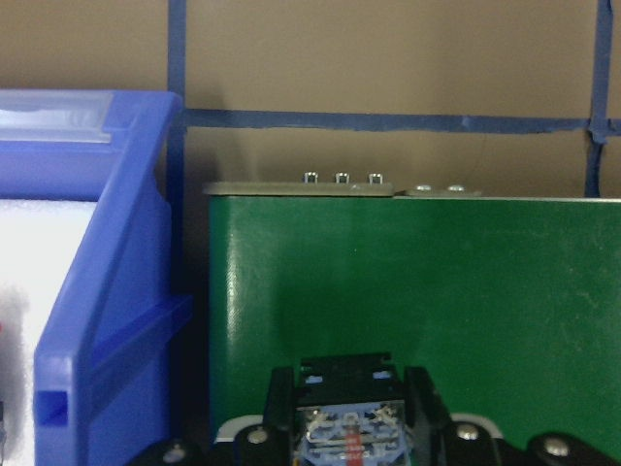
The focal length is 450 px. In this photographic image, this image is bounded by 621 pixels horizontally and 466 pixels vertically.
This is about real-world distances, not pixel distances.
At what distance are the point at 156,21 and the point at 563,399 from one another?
0.293 m

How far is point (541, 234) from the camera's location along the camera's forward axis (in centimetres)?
21.1

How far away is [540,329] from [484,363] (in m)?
0.031

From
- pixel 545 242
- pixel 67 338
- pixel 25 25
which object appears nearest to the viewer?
pixel 67 338

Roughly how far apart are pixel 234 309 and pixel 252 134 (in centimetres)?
11.1

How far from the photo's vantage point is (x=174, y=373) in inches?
10.47

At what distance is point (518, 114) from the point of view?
10.66 inches

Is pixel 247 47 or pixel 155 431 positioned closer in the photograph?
pixel 155 431

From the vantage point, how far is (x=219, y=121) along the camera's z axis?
26.4cm

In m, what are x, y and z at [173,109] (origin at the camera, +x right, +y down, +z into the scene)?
(-0.067, -0.057, 0.209)

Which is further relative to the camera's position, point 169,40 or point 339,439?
point 169,40

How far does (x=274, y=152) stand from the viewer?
26.8 cm

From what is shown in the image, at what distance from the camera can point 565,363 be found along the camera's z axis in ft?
0.705

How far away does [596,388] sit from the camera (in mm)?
217

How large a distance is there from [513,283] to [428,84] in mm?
127

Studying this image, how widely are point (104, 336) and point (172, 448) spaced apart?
0.245ft

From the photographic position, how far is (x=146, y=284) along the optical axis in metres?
0.213

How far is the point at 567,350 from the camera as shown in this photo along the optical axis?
215mm

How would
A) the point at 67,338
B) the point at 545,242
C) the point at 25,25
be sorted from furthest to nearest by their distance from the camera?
the point at 25,25 → the point at 545,242 → the point at 67,338

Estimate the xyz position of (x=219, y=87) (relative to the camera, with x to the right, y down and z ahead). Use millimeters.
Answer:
(-58, -84, 263)

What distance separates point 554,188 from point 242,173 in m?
0.190

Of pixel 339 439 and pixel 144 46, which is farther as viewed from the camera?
pixel 144 46

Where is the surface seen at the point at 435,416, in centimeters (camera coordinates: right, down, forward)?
(3.1, 4.9, 12.2)
